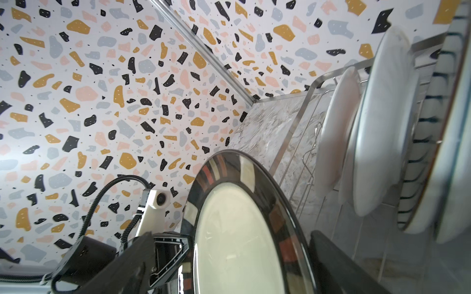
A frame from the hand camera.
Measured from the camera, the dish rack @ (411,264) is one hundred ninety-seven millimetres away.
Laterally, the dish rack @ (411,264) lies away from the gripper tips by two hundred fourteen millimetres to the right.
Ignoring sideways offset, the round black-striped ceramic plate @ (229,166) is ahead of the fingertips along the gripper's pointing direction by ninety-one millimetres.
